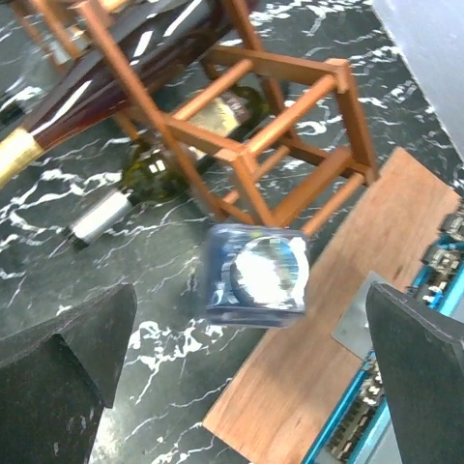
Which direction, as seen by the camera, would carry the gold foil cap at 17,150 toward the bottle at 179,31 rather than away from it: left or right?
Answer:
right
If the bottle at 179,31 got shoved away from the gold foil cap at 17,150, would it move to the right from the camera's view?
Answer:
yes
